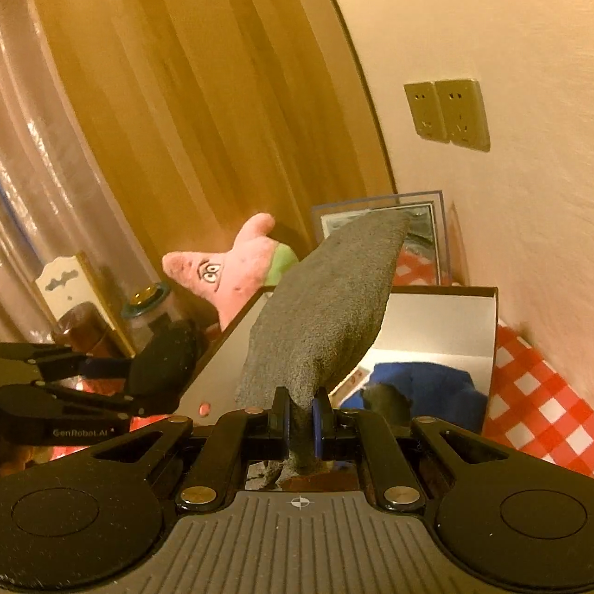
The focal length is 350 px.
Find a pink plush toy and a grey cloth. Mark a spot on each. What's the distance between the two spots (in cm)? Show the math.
Pink plush toy: at (226, 278), depth ≈ 56.0 cm
Grey cloth: at (322, 318), depth ≈ 13.5 cm
Gap across the image ≈ 13.7 cm
Depth gap = 56.0 - 13.5 = 42.5 cm
Straight-line distance = sqrt(gap across the image^2 + depth gap^2) = sqrt(13.7^2 + 42.5^2) = 44.7 cm
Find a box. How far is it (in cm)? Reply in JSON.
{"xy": [440, 324], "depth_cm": 40.6}
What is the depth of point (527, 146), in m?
0.268
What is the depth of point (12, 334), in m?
1.399
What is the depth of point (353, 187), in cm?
63.2
